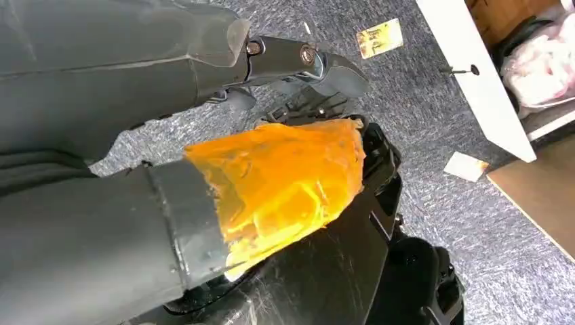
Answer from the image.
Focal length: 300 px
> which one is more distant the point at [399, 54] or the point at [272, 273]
point at [399, 54]
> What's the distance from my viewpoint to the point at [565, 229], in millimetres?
500
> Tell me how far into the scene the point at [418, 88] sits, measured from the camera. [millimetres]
668
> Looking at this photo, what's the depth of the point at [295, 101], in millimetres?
705
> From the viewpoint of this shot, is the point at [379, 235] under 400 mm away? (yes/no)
Yes.
